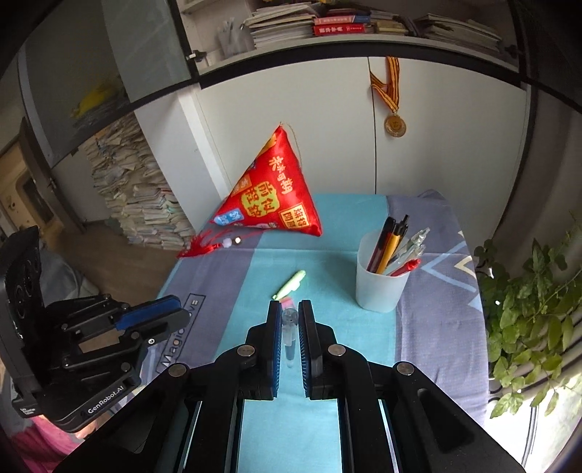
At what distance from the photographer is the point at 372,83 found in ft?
1.41

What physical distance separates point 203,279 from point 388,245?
1.068ft

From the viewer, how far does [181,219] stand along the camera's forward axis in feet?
3.54

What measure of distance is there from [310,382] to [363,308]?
0.26 metres

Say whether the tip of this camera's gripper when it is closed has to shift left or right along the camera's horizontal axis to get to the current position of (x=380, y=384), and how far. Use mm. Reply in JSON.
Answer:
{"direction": "right", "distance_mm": 31}

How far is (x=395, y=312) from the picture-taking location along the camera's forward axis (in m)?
0.29

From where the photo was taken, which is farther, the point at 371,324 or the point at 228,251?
the point at 228,251

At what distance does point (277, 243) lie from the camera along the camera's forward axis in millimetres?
427

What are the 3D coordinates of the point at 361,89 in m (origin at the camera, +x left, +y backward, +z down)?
(-0.188, -0.451, -0.412)

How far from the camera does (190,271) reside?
1.387ft

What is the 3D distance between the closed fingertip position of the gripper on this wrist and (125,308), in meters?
0.13

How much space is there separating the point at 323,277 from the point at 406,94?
0.52 metres

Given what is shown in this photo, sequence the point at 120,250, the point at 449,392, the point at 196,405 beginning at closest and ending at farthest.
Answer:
the point at 196,405, the point at 449,392, the point at 120,250

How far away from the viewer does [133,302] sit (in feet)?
3.61

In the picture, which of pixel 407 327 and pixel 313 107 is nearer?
pixel 407 327

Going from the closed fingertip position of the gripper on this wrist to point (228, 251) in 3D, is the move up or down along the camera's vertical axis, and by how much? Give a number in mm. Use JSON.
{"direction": "up", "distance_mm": 31}

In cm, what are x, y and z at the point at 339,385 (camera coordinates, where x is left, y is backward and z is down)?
(-1.8, -6.6, 4.8)

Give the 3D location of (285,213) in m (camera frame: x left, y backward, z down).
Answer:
(0.006, -0.389, -0.062)

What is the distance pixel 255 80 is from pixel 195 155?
12.42 inches

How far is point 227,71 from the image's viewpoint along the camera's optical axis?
492mm

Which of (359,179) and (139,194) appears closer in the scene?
(359,179)

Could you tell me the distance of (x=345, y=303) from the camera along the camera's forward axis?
0.32 meters

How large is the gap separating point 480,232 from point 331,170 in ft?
2.12

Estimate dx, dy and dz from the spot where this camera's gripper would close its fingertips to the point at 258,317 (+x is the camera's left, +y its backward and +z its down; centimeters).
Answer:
(4.8, -19.9, 6.9)

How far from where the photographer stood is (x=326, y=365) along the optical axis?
0.245 ft

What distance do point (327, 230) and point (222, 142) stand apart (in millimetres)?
504

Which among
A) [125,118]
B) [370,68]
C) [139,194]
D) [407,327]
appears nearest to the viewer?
[407,327]
